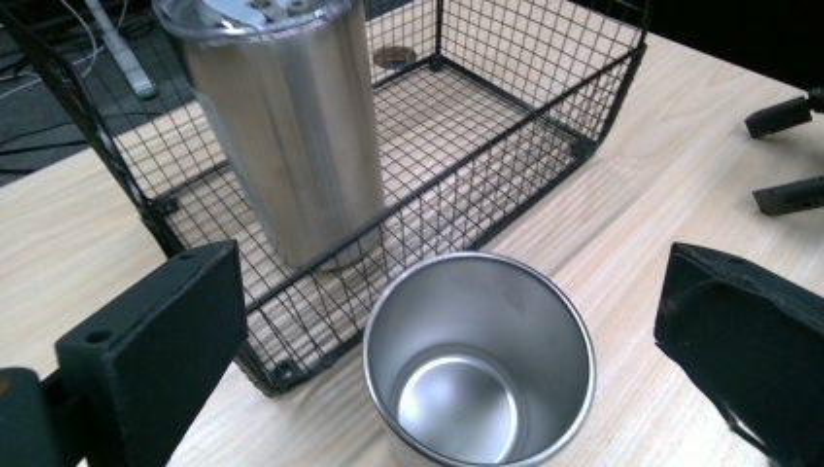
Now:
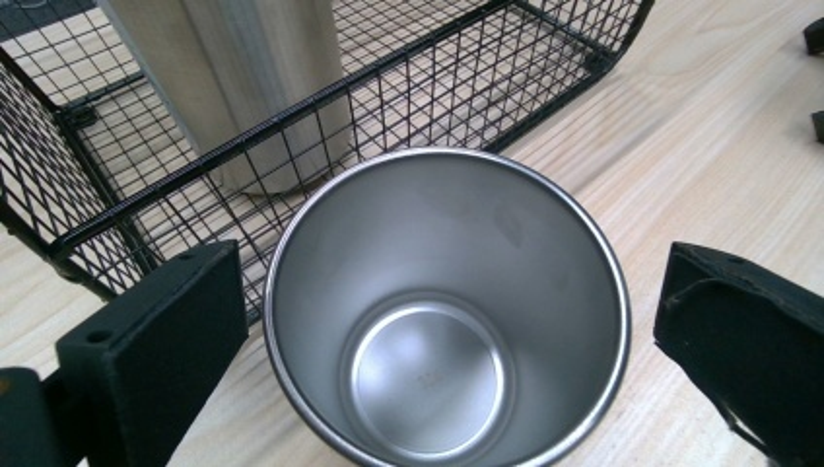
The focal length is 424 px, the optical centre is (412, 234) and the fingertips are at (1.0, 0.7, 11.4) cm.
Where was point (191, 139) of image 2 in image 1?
[263, 221]
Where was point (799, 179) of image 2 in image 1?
[747, 244]
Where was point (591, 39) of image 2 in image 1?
[575, 130]
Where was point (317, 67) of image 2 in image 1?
[369, 181]
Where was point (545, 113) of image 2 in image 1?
[540, 195]
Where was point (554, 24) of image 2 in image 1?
[546, 119]
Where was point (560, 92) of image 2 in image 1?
[552, 177]
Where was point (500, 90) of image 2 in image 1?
[505, 178]
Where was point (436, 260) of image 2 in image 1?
[465, 326]
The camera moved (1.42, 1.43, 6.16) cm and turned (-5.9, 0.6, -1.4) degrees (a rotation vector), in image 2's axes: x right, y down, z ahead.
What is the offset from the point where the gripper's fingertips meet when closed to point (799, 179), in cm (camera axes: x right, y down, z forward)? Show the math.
Match in image 1: (747, 244)
Lens distortion: small
Without the rotation = (747, 244) rotated by (5.9, -0.6, 1.4) degrees = (741, 208)
Disparity in x = 741 - 799 = -58 px
Pixels from centre = 741 - 412 = 329 px
Depth = (focal length × move right - pixels from centre × move ahead) / disparity = (424 × 1.42 - 329 × 6.16) / (-58) = (602.08 - 2026.64) / (-58) = -1424.56 / (-58) = 24.6 cm
Right of the camera ≈ 22.8 cm
Down from the camera ≈ -3.2 cm
Offset = (right, down, depth) - fingertips = (22.8, -3.2, 24.6) - (1.0, 0.7, 11.4) = (21.8, -3.9, 13.2) cm
Between the fingers? no
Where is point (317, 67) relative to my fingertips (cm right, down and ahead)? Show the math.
Match in image 1: (369, 181)
Lens distortion: small
Without the rotation = (369, 181) rotated by (5.9, -0.6, 1.4) degrees = (366, 135)
Disparity in y = 135 - 67 = 68 px
Pixels from centre = 135 - 234 = -99 px
Depth = (focal length × move down - pixels from centre × move ahead) / disparity = (424 × 1.43 - (-99) × 6.16) / 68 = (606.32 - (-609.84)) / 68 = 1216.16 / 68 = 17.9 cm
Right of the camera = (x - centre x) × depth / focal length = (317 - 412) × 17.9 / 424 = -4.0 cm
Down from the camera = (y - centre y) × depth / focal length = (67 - 234) × 17.9 / 424 = -7.1 cm
Offset = (right, down, depth) - fingertips = (-4.0, -7.1, 17.9) - (1.0, 0.7, 11.4) = (-5.0, -7.8, 6.5) cm
Between the fingers? no
